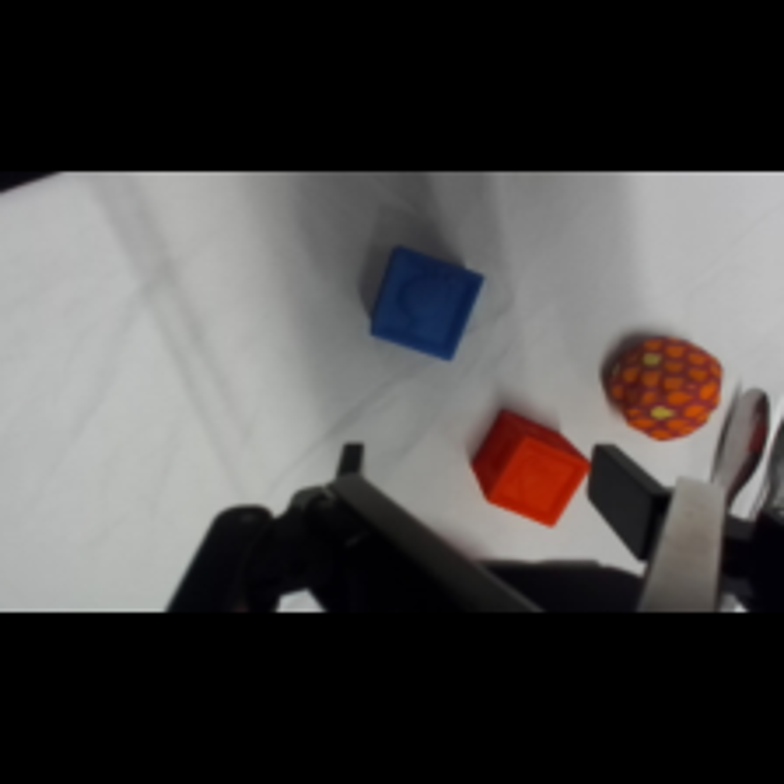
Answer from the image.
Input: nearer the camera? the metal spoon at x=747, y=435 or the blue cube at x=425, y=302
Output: The blue cube
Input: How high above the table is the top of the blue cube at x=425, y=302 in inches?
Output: 1.9 inches
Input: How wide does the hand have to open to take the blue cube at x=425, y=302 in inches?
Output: 2.1 inches
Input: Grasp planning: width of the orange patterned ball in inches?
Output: 2.7 inches
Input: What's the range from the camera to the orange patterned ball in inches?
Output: 11.2 inches
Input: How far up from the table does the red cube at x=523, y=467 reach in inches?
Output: 1.9 inches
